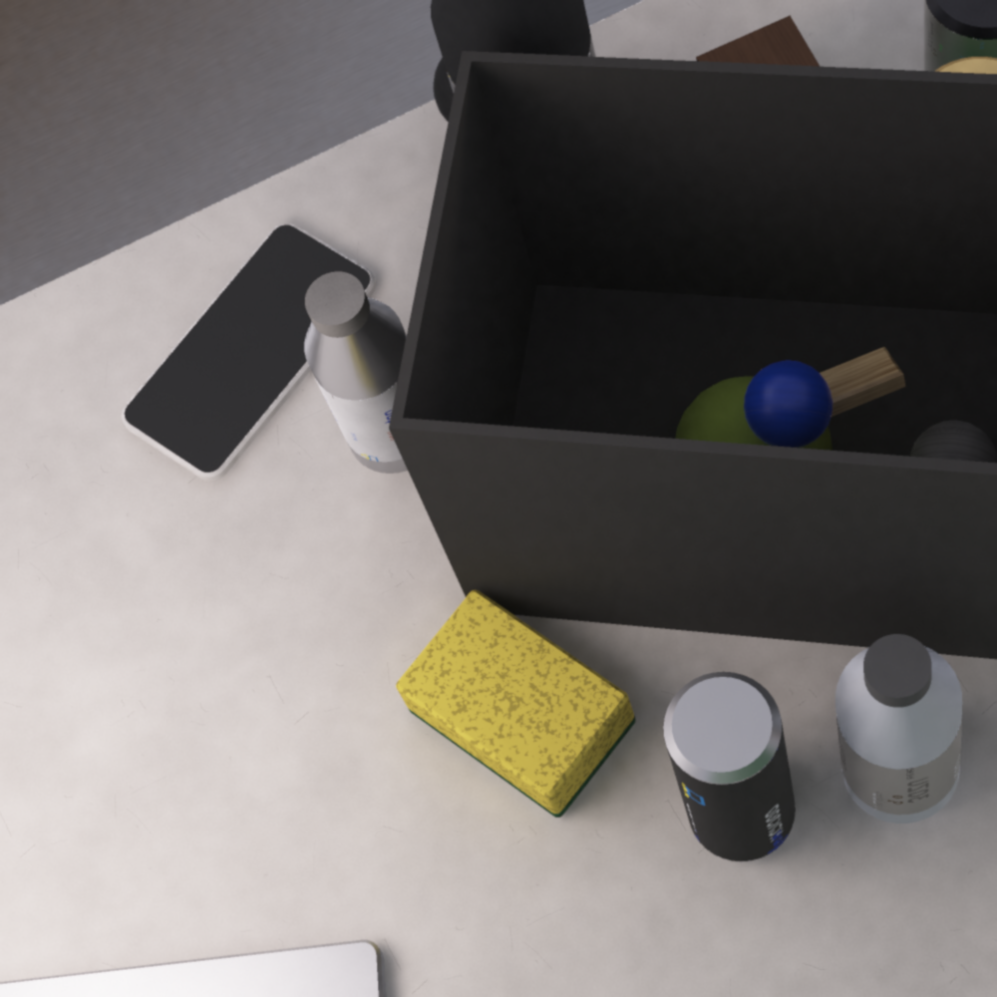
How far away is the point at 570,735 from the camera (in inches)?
47.38

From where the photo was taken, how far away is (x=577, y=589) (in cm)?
122.8

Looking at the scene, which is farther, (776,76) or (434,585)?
(434,585)

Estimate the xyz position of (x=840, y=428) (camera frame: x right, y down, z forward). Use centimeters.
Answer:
(18.1, -3.7, 128.7)

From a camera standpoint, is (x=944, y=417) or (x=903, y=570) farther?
(x=944, y=417)

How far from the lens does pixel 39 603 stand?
132.3 cm

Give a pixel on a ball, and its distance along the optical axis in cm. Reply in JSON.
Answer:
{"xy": [788, 404], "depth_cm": 115.8}

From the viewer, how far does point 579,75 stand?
115.3cm

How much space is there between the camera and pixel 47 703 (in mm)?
1297

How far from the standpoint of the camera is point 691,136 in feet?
3.894

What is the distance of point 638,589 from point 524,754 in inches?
3.91

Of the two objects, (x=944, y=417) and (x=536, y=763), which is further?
(x=944, y=417)

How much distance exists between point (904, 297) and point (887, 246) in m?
0.054

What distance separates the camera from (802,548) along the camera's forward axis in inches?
44.64

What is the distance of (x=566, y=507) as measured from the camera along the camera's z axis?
3.719 feet

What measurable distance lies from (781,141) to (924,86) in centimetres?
8.6

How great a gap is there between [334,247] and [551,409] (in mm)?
168

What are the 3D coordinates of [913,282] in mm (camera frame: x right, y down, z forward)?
(218, -114, 1283)
